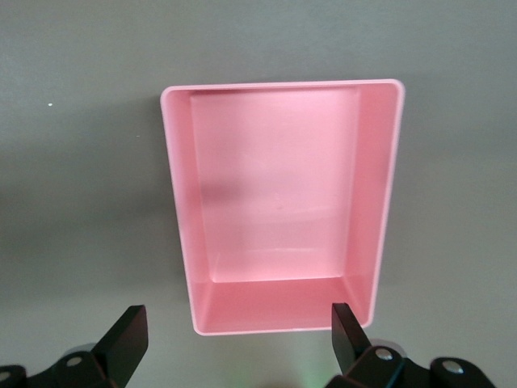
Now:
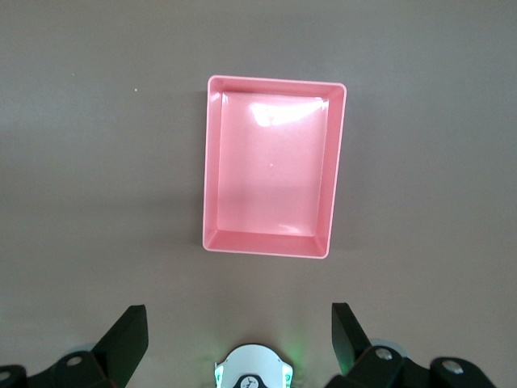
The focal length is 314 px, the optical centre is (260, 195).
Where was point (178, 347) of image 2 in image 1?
out of view
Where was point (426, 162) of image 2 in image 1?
[502, 166]
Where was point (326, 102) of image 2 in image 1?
[356, 94]
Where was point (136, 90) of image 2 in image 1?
[50, 104]
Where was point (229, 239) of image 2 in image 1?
[230, 304]
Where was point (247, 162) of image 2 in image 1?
[242, 195]
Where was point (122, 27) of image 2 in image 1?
out of view
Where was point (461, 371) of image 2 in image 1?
on the gripper
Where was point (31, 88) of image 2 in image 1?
out of view
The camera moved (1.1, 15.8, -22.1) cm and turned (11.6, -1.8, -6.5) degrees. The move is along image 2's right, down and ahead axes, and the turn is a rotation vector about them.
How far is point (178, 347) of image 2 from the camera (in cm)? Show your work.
Match in image 1: out of view, so can't triangulate
Estimated depth ≈ 75.7 cm
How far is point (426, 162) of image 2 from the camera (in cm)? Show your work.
Match in image 1: (502, 166)
Lens distortion: small
With the camera's turn undone = (502, 166) rotated by (-11.6, 1.8, 6.5) degrees = (519, 259)
Disparity in y = 259 - 162 = 97 px
Pixels from centre = 259 - 195 = 64 px
Depth = (focal length × move down - pixels from centre × move ahead) / disparity = (314 × 15.8 - 64 × (-22.1)) / 97 = (4961.2 - (-1414.4)) / 97 = 6375.6 / 97 = 65.7 cm
